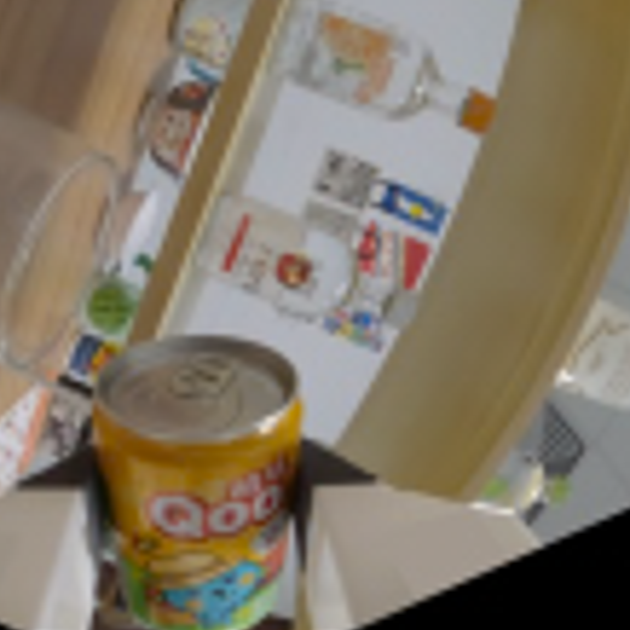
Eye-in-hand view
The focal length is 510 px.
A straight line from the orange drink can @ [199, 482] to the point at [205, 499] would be 0.6 cm long.
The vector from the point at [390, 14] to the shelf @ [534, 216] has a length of 186.3 cm.
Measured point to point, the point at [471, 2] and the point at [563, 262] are 203.5 cm apart.
